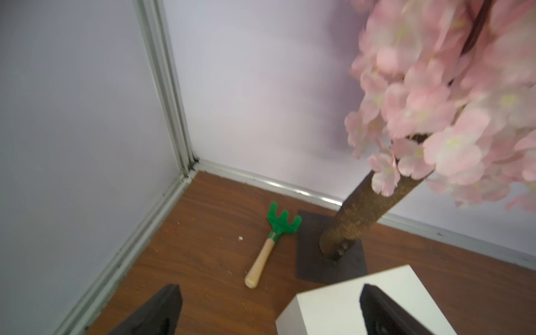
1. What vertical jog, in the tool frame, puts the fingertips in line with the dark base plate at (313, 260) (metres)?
It's 0.213 metres down.
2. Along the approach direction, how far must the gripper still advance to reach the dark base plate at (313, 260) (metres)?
Approx. 0.199 metres.
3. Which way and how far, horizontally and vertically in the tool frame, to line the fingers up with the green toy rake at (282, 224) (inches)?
It's 1.3 inches to the right and 7.0 inches down.
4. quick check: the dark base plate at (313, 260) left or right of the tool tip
I'm going with right.
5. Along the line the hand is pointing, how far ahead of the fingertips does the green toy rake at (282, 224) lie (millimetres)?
About 257 millimetres.
